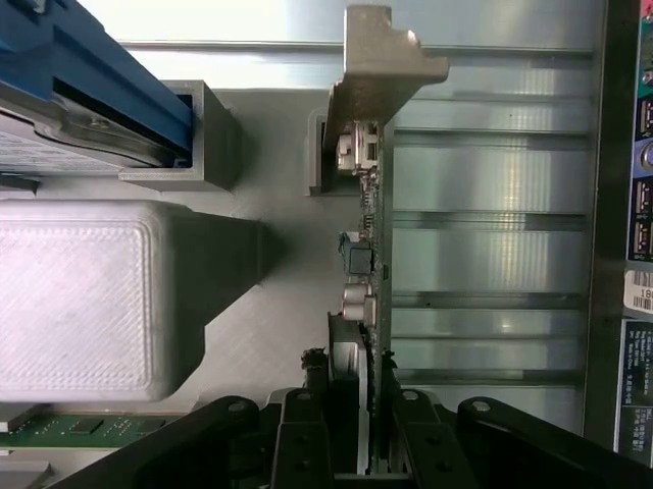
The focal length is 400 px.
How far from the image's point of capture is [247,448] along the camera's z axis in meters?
0.10

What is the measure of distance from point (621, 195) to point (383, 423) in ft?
0.50

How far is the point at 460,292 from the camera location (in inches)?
7.81

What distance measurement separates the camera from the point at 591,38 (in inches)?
7.38

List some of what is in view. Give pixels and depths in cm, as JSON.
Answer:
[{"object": "grey printed block", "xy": [82, 294], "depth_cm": 5.2}, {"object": "gpu", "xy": [367, 255], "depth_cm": 13.2}]

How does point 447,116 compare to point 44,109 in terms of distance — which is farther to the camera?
point 447,116

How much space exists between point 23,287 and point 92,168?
126mm

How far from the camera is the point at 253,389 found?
7.74 inches

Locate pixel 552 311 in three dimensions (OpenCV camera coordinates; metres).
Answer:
(0.113, 0.031, 0.198)

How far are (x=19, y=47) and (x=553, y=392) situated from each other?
0.24 m

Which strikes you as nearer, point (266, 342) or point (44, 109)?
point (44, 109)

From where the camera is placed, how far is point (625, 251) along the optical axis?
7.09 inches

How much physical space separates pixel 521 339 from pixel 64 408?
22.8cm

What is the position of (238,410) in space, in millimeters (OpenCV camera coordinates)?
(-22, 40, 101)

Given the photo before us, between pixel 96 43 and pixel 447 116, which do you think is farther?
pixel 447 116

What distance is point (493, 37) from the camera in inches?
7.47

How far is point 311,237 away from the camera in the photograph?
193mm

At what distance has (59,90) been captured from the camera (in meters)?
0.08
